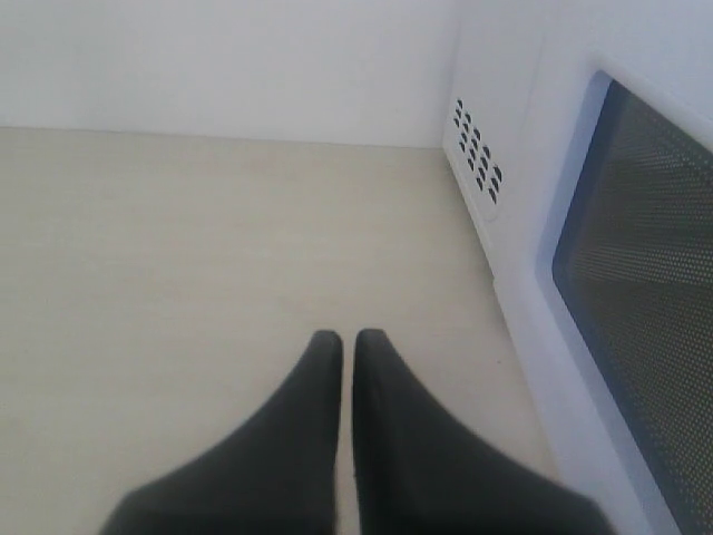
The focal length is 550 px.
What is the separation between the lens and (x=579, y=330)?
297 mm

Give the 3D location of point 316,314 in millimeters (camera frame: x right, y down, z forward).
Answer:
(-27, 53, 399)

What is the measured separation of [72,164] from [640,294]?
0.55 meters

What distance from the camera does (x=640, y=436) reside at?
0.793 feet

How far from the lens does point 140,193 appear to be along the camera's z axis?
53.4 cm

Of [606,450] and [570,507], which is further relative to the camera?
[606,450]

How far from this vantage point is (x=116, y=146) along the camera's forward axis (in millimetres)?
614

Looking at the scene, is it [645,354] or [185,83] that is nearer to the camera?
[645,354]

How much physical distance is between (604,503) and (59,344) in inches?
13.04

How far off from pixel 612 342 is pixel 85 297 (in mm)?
350

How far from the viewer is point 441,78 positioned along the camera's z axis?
56.5 cm

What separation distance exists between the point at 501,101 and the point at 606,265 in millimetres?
166

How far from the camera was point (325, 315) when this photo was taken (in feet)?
1.30

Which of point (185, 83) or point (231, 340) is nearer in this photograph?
point (231, 340)

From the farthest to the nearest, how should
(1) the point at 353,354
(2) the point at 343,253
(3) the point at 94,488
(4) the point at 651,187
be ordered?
(2) the point at 343,253 → (3) the point at 94,488 → (4) the point at 651,187 → (1) the point at 353,354

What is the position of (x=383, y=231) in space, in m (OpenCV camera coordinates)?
(0.027, -0.010, 0.497)

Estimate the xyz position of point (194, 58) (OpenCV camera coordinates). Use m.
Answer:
(-0.161, -0.185, 0.555)

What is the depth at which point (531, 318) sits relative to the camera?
1.090 ft

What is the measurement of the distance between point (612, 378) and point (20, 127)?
63.1cm

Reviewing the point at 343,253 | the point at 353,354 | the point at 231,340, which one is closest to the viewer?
the point at 353,354

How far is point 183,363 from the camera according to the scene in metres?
0.35

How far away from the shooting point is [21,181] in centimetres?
54.3

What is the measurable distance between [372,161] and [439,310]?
10.02 inches
